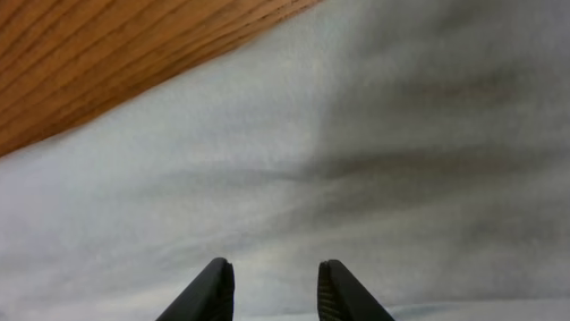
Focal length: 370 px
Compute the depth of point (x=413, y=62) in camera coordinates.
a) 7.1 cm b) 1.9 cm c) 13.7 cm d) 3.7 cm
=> c) 13.7 cm
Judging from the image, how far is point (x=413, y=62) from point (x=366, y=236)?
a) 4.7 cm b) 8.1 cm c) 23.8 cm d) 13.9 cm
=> b) 8.1 cm
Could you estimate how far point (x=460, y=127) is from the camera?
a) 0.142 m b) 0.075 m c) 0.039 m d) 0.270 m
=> a) 0.142 m
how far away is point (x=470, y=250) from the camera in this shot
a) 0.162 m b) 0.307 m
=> a) 0.162 m
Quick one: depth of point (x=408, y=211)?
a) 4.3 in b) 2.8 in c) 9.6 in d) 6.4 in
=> d) 6.4 in
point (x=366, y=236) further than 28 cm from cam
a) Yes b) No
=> b) No
